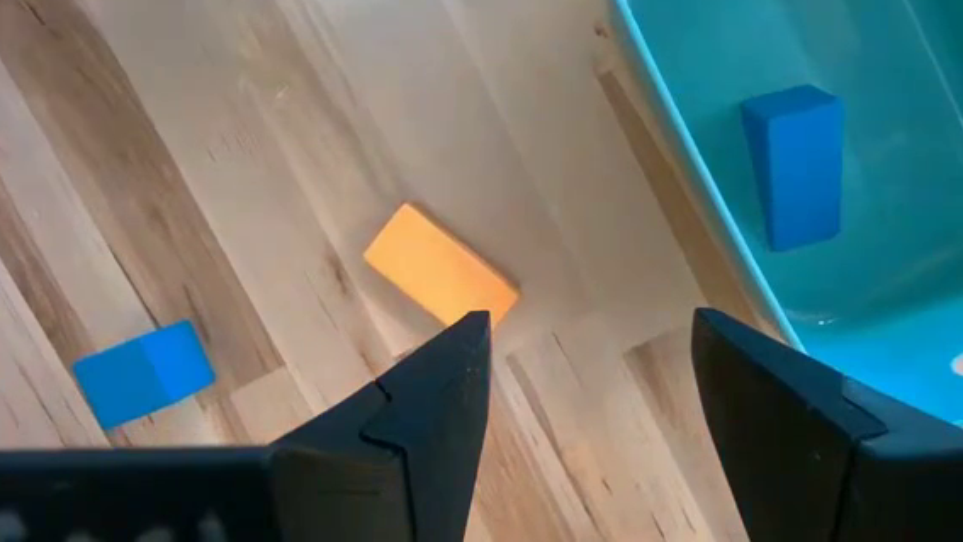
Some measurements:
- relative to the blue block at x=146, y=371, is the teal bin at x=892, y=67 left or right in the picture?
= right
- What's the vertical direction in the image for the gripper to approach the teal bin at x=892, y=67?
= up
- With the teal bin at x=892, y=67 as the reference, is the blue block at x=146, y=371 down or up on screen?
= down
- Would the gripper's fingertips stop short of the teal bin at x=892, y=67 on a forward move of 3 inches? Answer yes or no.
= Yes.
